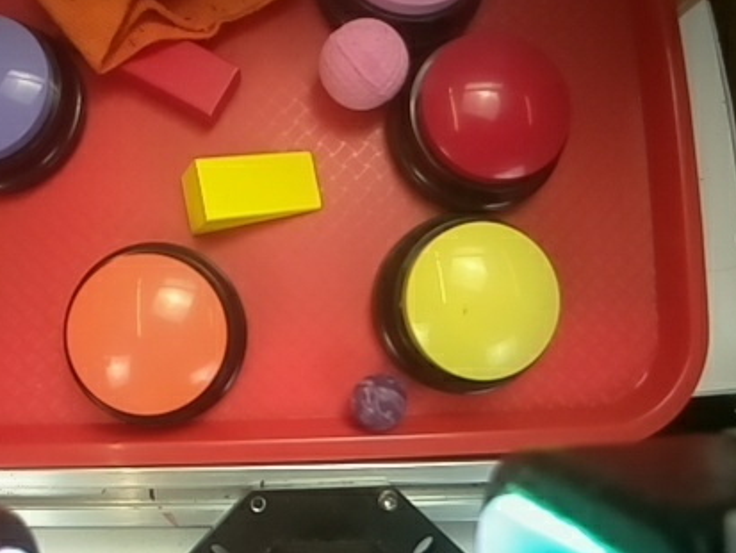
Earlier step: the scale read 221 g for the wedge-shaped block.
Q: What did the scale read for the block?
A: The scale read 221 g.
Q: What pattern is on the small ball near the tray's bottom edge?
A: It has a swirled, marbled pattern.
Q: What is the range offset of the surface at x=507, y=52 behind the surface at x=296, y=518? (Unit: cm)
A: ~4.0 centimeters
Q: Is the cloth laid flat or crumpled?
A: The cloth is crumpled, with visible folds.
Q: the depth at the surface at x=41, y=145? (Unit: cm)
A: ~26.3 centimeters
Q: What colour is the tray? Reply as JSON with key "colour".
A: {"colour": "red"}
